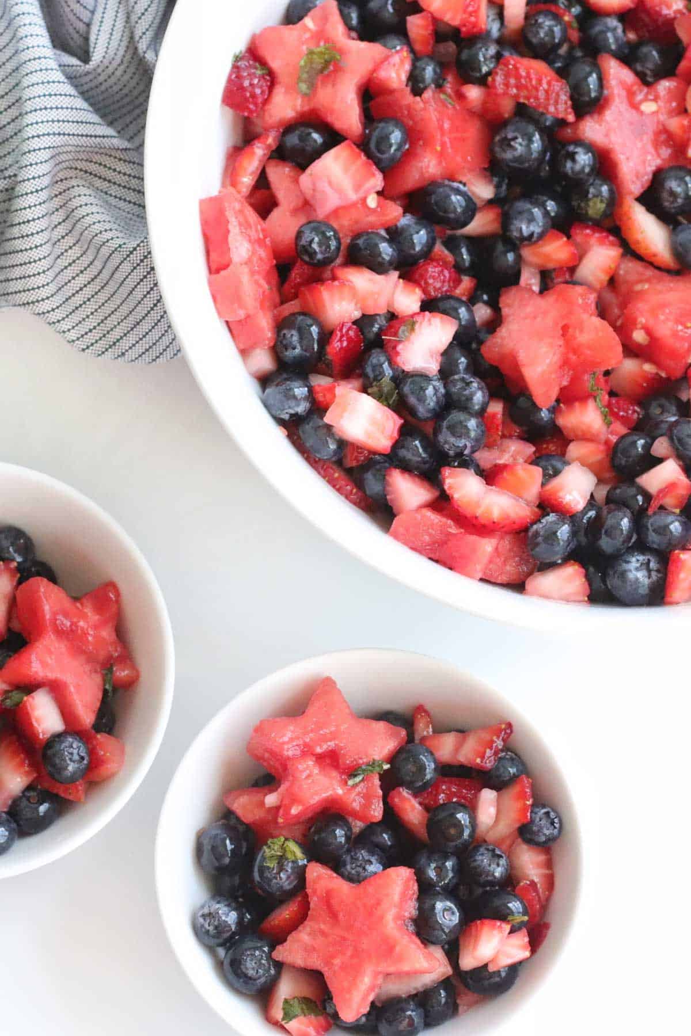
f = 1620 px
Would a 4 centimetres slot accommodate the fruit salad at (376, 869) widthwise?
No
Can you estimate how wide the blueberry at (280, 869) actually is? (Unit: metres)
0.014 metres
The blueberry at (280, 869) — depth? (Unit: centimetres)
43.2 centimetres
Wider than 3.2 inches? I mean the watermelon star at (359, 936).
No
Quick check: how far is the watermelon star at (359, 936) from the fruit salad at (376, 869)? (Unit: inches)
0.8 inches
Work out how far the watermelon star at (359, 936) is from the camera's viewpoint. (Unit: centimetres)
42.5 centimetres
